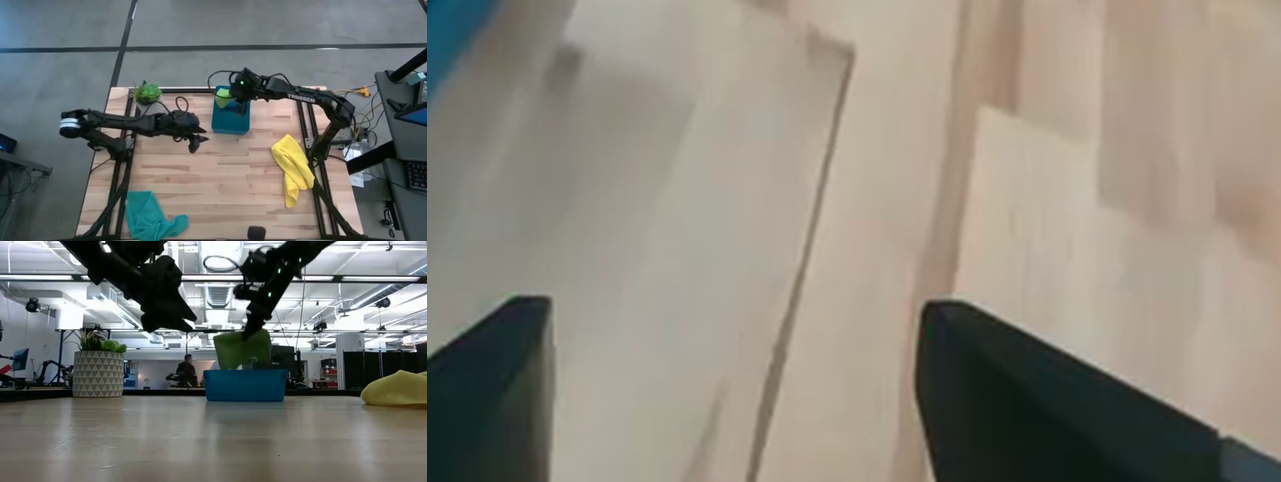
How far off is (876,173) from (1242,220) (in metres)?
0.133

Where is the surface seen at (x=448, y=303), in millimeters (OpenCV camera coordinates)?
(-97, 16, 247)

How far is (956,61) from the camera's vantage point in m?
0.362

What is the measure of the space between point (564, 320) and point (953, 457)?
0.176 meters

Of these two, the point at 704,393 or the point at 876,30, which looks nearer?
the point at 704,393

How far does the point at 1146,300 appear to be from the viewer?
34.6 cm

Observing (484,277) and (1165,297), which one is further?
(1165,297)

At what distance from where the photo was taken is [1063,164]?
0.360m

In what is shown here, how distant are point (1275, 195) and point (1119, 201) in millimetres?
67

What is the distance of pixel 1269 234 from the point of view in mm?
384

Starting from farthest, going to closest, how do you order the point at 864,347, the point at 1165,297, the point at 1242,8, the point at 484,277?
1. the point at 1242,8
2. the point at 1165,297
3. the point at 864,347
4. the point at 484,277

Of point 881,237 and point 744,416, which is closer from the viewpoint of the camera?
point 744,416

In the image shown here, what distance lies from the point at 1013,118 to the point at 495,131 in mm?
169

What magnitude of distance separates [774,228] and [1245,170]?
182 millimetres

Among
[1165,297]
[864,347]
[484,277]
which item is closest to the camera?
[484,277]

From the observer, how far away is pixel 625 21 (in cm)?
31.1

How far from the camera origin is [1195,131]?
39.5 cm

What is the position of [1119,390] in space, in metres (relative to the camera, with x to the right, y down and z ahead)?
(0.020, 0.011, 0.090)

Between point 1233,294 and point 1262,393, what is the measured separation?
0.032 m

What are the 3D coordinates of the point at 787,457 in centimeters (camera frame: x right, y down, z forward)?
(-1.7, 5.2, 26.9)

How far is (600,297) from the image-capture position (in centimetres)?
26.6

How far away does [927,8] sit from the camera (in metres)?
0.369

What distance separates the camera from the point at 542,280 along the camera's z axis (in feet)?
0.856
